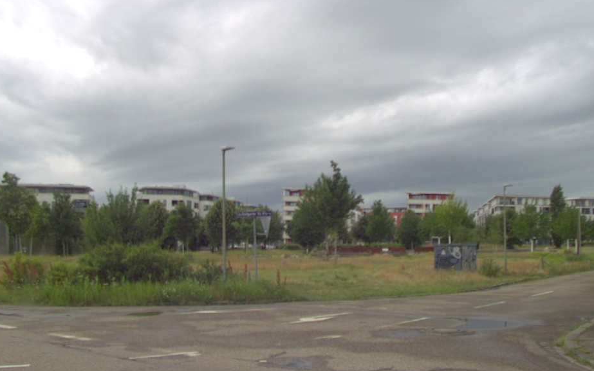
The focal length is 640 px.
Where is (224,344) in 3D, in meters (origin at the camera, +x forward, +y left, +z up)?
(10.77, 1.24, -2.65)

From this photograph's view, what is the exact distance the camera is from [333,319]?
14.8 metres

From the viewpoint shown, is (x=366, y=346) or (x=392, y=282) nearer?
(x=366, y=346)

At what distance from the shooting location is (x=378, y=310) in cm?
1719

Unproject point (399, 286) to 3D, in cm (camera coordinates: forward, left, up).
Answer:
(2871, -448, -437)

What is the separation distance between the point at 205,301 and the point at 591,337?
41.1 feet

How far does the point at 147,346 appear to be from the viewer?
1046cm

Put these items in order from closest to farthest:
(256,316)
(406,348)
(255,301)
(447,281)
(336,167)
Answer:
(406,348) → (256,316) → (255,301) → (447,281) → (336,167)

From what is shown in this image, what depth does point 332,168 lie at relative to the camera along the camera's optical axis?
4206cm

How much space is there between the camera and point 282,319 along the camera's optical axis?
1483cm

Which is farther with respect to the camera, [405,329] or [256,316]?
[256,316]

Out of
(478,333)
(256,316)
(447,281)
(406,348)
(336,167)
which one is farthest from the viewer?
(336,167)

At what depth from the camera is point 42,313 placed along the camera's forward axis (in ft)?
55.7

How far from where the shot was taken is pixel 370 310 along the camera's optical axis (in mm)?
17294

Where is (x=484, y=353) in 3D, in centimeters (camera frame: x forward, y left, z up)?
(969, -278, -245)

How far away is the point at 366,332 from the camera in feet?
40.3

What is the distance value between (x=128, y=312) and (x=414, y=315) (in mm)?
7912

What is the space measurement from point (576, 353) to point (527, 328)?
3.55 metres

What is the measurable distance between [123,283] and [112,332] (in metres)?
8.62

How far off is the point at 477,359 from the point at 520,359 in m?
0.60

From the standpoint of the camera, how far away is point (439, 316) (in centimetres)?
1570

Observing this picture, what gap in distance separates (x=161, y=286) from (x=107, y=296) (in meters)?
1.84
